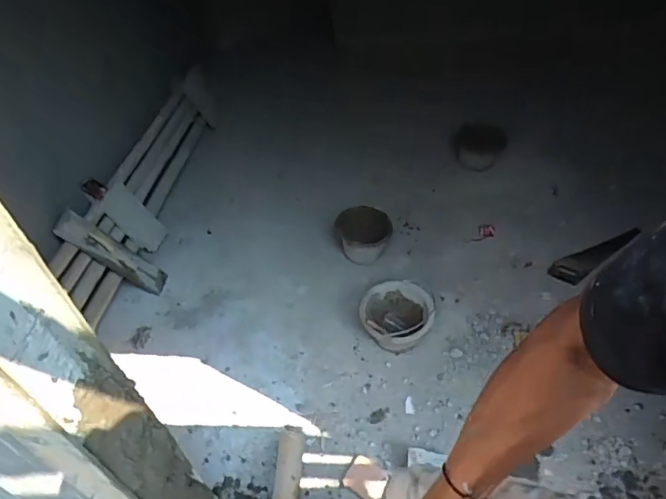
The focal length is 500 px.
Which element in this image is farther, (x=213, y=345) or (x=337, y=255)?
(x=337, y=255)

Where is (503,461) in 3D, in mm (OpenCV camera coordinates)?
(152, 188, 442)

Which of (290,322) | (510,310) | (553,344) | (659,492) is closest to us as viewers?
(553,344)

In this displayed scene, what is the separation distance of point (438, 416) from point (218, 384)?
79.9 cm

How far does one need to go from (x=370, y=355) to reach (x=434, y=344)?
242 mm

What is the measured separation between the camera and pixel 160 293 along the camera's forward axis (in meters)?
2.216

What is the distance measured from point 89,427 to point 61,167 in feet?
5.152

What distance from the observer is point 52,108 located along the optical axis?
1935 millimetres

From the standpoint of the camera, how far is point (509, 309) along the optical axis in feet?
6.360

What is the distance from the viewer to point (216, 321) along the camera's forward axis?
211.6 cm

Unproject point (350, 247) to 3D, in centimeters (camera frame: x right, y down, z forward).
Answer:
(7.4, -0.8, 212.9)

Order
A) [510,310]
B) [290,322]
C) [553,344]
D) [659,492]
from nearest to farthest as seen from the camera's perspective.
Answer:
[553,344] < [659,492] < [510,310] < [290,322]

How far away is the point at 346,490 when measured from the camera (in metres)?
1.505

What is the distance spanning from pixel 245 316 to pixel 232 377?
319 mm

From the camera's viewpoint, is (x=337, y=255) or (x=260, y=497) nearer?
(x=260, y=497)

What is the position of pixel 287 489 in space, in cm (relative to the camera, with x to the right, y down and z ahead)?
(-12.9, 68.8, 142.4)

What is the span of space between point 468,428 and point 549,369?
0.341ft

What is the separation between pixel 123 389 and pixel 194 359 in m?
1.133

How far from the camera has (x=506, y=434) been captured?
0.435m

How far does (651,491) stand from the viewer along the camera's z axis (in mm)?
1403

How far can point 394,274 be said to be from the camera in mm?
2209

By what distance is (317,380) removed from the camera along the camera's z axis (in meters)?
1.836
